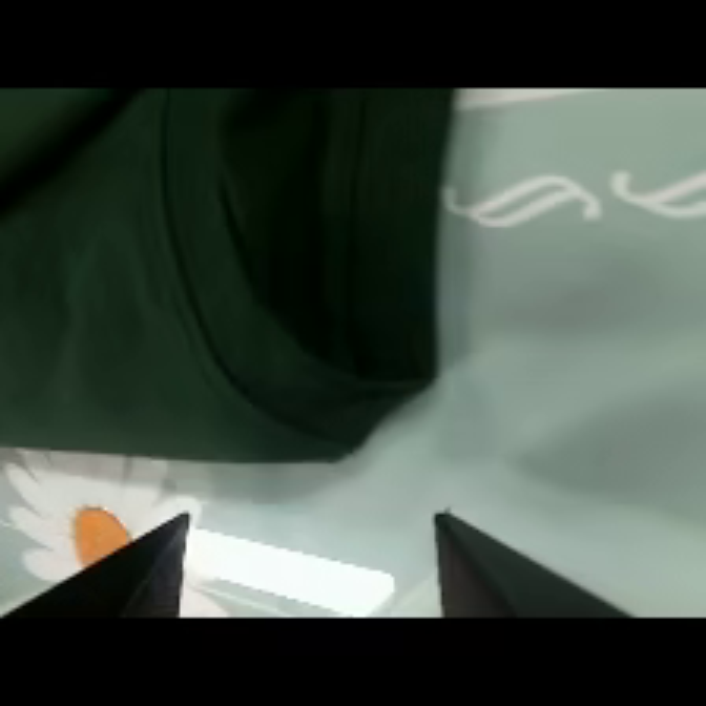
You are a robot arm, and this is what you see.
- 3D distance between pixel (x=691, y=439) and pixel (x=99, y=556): 22.8 centimetres.
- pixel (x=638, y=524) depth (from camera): 16.0 centimetres.
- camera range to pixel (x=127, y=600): 14.5 centimetres.
